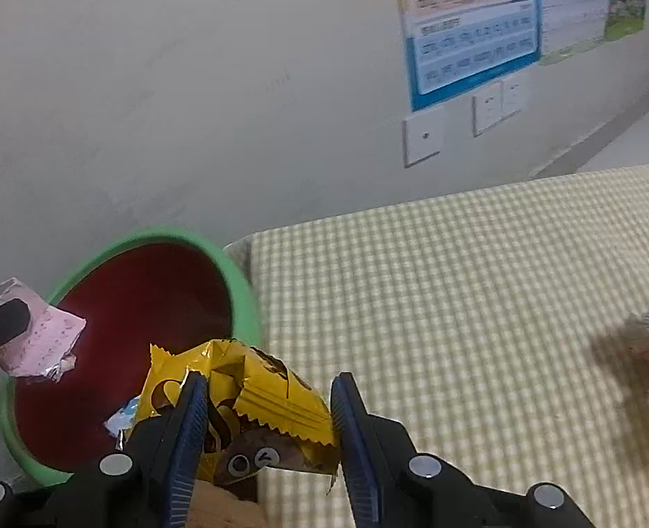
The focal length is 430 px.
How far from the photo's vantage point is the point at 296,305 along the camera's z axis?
341 millimetres

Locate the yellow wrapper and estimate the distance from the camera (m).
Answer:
(253,411), 0.099 m

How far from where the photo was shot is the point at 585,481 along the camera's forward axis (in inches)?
8.16

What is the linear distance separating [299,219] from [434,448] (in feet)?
1.500

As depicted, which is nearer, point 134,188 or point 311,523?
point 311,523

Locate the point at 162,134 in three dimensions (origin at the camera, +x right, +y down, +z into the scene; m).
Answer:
(-0.184, -0.153, 0.452)

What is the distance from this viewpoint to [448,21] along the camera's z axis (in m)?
0.580

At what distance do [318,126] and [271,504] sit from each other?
478 millimetres

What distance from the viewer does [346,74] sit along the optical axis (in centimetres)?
54.4

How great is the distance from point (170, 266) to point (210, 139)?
18.4 centimetres

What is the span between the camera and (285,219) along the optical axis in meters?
0.633

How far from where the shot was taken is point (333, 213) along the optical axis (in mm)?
681

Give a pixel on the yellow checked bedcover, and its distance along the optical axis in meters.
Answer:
(474,299), 0.319 meters

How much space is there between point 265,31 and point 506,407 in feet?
1.497

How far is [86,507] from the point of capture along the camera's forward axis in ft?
0.182

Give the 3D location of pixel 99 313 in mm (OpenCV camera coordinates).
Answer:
(-237, 52, 405)

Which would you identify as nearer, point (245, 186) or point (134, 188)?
point (134, 188)

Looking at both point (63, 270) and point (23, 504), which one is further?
point (63, 270)

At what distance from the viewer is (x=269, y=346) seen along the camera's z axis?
1.032ft
